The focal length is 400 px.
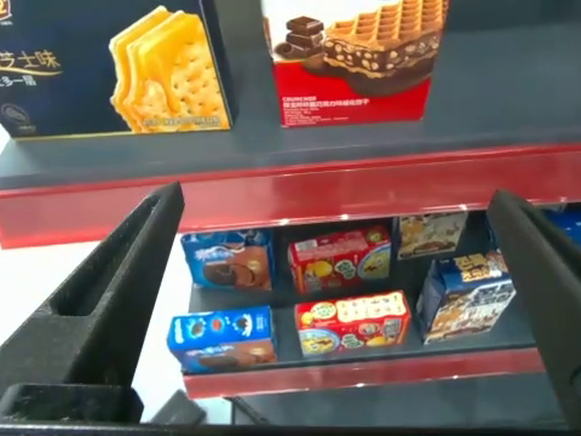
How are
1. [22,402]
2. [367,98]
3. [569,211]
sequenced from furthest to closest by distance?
[569,211], [367,98], [22,402]

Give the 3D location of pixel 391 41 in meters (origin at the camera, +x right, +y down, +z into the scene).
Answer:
(0.056, -0.098, 0.219)

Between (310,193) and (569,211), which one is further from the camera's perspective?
(569,211)

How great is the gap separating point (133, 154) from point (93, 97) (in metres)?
0.04

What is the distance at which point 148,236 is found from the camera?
0.327ft

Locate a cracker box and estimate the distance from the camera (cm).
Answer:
[98,61], 23.4 cm

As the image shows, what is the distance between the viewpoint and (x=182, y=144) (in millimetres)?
266

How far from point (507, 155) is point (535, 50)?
0.13 m

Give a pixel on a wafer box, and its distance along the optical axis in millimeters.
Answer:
(354,55), 224 millimeters

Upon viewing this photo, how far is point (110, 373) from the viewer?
8.3cm

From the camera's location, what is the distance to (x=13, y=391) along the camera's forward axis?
0.207 ft

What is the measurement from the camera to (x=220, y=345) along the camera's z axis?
1.714ft

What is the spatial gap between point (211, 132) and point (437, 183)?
0.15 m

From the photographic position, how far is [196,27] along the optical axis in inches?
8.50

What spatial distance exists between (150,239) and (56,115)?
0.22m

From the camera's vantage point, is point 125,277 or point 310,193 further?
point 310,193

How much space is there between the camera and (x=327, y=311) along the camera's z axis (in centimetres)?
52.3

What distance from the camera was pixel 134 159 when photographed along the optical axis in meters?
0.26

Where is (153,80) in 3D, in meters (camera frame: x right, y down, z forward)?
(-0.083, -0.083, 0.243)
